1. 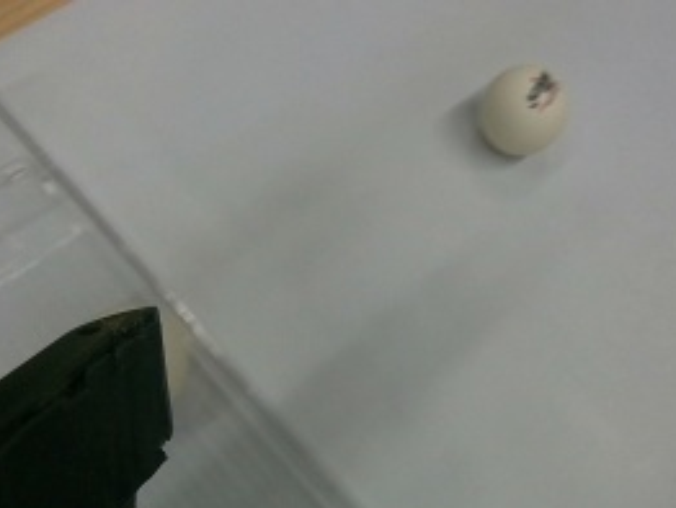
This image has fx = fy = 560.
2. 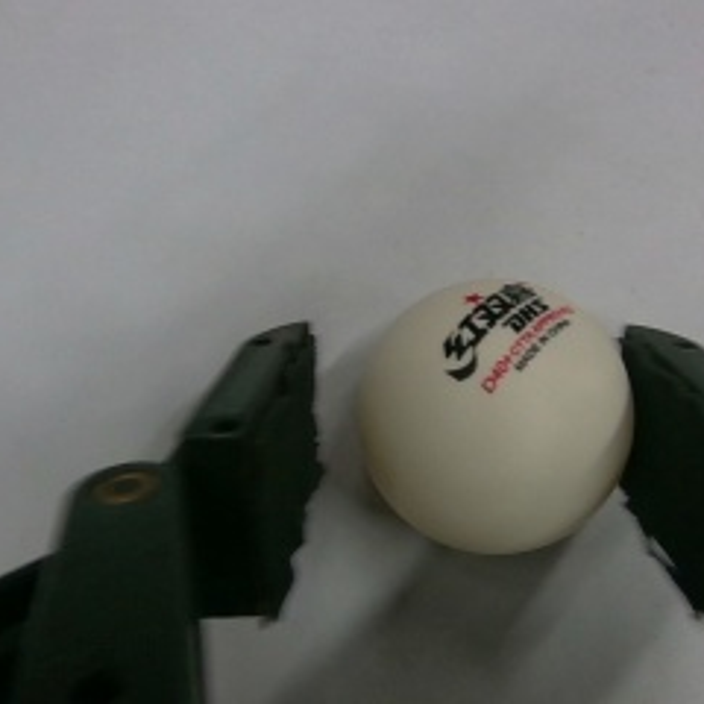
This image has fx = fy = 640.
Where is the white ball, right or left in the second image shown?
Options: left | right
right
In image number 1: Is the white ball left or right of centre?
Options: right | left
right
